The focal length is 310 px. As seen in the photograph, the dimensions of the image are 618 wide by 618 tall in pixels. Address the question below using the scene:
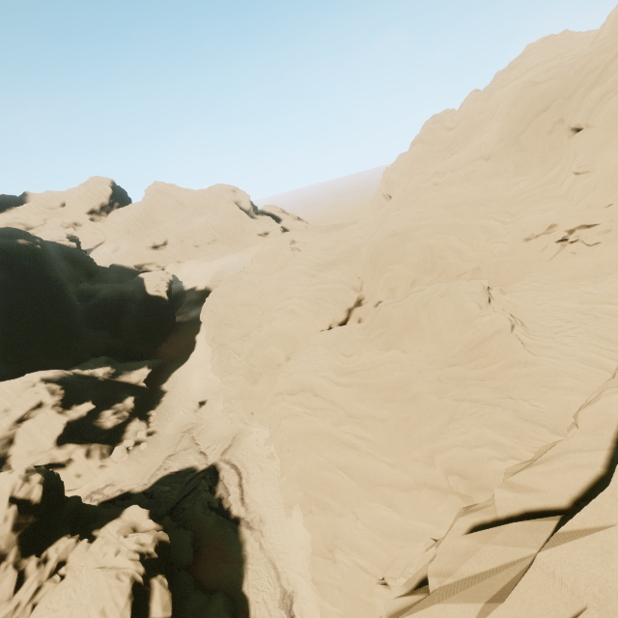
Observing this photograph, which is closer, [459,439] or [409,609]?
[409,609]

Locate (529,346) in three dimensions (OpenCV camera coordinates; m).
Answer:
(10.42, 1.76, 14.59)

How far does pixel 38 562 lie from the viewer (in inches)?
699

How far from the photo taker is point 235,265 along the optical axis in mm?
72500

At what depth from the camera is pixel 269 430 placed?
3153 centimetres

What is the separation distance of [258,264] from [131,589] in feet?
115

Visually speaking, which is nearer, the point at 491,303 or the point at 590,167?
the point at 491,303

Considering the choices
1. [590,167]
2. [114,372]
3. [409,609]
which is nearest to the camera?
[409,609]

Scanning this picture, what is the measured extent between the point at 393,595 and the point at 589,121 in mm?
28532

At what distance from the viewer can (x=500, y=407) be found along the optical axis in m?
12.8

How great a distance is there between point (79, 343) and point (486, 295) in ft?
185

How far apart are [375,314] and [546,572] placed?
19646mm

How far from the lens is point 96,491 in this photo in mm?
31422

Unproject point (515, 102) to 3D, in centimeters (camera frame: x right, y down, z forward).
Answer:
(1550, -1550, 2323)

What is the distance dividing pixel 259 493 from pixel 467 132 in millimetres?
36594

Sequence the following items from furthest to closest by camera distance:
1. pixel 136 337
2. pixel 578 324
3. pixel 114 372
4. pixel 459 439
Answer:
pixel 136 337
pixel 114 372
pixel 578 324
pixel 459 439

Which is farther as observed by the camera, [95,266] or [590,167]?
[95,266]

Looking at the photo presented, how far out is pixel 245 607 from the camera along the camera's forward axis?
19.4 metres

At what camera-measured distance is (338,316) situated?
2770cm

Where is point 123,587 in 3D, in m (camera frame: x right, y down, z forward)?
(-10.14, 15.20, 16.86)

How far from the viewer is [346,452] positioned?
19297 mm

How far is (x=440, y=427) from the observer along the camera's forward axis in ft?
50.2

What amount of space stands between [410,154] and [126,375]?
153 feet
